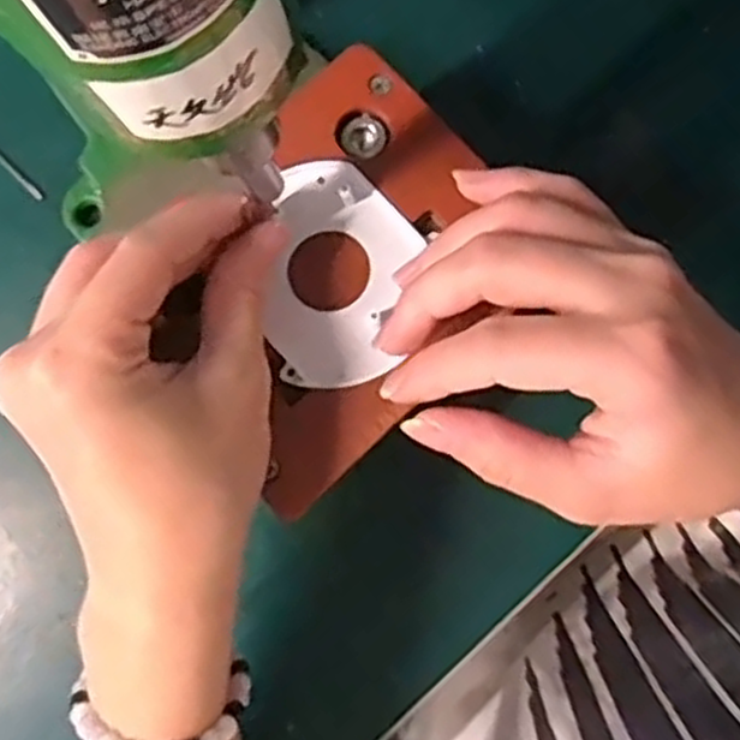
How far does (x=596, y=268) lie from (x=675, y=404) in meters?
0.04

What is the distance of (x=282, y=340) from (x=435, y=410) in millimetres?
63

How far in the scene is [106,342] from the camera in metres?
0.22

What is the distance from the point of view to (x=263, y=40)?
5.34 inches

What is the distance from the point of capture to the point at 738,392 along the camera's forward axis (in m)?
0.23

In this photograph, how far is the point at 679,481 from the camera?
23.1 cm

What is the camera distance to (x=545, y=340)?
218 mm

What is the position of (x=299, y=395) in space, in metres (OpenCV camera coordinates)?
(-0.020, 0.006, 0.278)

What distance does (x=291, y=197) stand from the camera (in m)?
0.28

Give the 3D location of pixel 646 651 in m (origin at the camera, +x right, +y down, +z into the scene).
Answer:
(0.110, 0.107, 0.370)

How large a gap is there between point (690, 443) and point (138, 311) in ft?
0.46

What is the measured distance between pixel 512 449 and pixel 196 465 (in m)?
0.08

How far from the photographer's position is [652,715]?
1.075 feet

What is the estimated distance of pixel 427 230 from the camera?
282 mm

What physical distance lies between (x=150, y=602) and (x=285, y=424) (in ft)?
0.20

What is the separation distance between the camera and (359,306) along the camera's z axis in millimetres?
282

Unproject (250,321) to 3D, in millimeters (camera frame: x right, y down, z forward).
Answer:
(-32, -15, 251)
